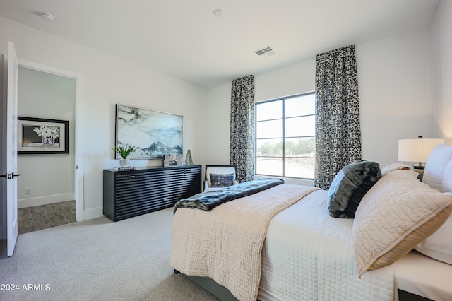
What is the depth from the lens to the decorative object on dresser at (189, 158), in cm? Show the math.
Opposite edges: (188, 149), (189, 165)
Physical size parallel to the image plane ≈ 39.0 cm
Apparent size = √((189 - 188)² + (165 - 149)²) = 16 px
Focal length ≈ 190 px
Distance from the camera = focal length · physical size / apparent size = 190 · 39.0 / 16 = 463.1 cm
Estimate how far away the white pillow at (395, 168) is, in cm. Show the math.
Opposite edges: (381, 172), (409, 166)
Physical size parallel to the image plane ≈ 27.0 cm
Apparent size = √((409 - 381)² + (172 - 166)²) = 29 px
Distance from the camera = focal length · physical size / apparent size = 190 · 27.0 / 29 = 176.9 cm
